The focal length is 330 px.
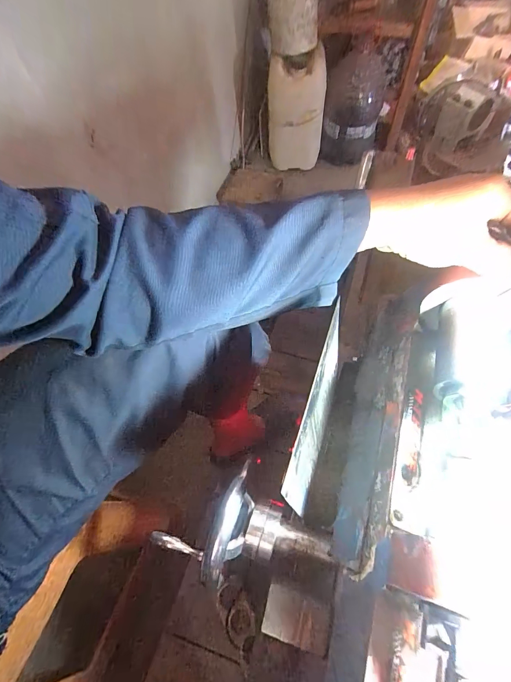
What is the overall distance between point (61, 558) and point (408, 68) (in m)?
2.184

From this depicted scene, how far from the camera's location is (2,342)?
0.243 meters

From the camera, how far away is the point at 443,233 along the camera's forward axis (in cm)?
26.9

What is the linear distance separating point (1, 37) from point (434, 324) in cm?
92.9

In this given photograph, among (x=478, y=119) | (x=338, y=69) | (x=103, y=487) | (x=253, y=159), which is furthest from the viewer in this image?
(x=253, y=159)

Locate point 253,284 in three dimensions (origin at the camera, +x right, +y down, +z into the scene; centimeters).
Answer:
(-0.1, -4.8, 27.9)

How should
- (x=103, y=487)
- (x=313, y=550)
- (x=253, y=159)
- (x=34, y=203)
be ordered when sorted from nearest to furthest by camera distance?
(x=34, y=203) → (x=313, y=550) → (x=103, y=487) → (x=253, y=159)

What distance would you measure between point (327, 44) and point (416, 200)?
5.559 feet

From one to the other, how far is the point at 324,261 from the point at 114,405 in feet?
0.805

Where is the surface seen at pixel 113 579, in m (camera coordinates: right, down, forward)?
(-0.373, 0.624, 0.854)

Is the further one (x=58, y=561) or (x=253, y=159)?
(x=253, y=159)

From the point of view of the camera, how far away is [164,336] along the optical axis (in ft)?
0.958

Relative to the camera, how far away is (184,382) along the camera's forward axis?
359 millimetres

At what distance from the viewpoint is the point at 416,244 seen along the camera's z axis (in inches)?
11.02

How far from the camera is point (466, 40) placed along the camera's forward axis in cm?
182.9

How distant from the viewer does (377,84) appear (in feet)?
5.031

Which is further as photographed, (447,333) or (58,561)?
(58,561)

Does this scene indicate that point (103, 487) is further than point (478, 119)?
No

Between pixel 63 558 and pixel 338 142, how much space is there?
1.842 metres

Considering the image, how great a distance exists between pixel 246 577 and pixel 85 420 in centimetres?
54.3

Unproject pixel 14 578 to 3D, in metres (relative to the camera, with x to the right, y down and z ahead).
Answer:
(-0.259, 0.256, 0.354)

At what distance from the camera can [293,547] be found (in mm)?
329

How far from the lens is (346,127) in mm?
1545
